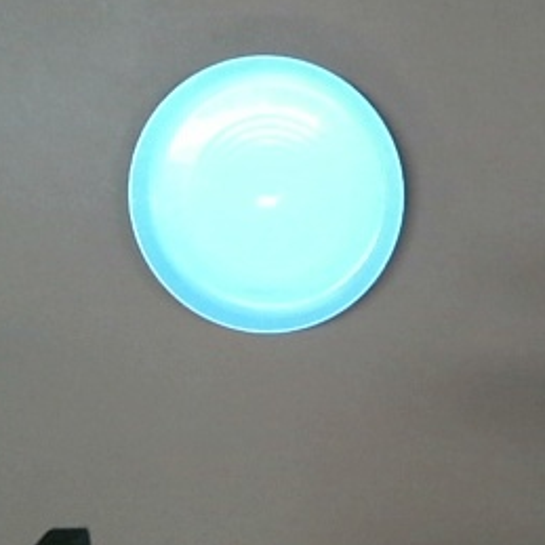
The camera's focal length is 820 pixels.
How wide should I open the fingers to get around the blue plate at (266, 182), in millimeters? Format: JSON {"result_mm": 184}
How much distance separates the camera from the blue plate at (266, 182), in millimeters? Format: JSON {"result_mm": 555}
